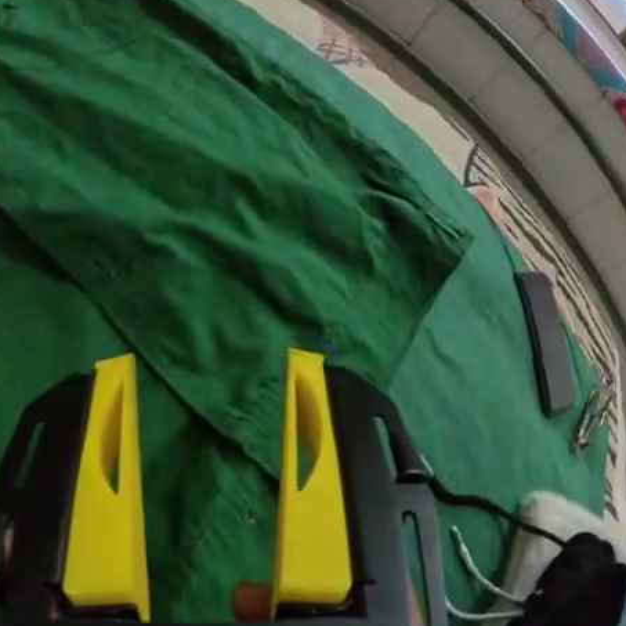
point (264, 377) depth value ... 23.7 cm
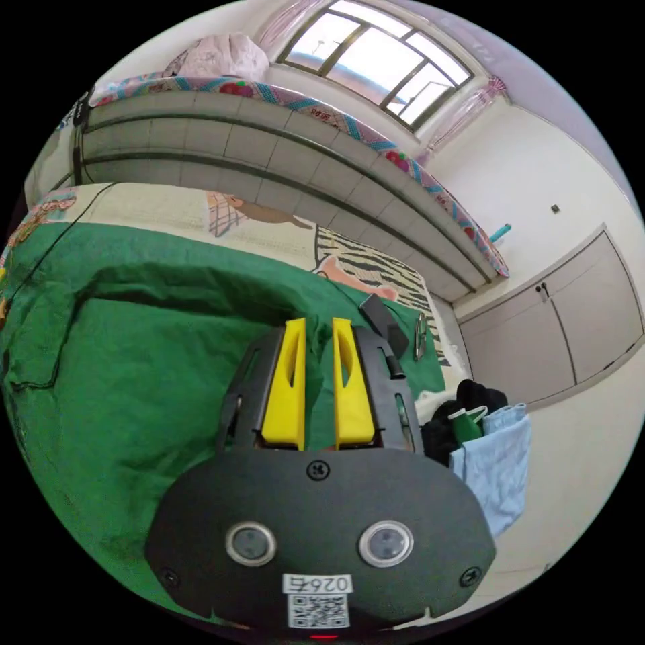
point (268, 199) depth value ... 90.6 cm
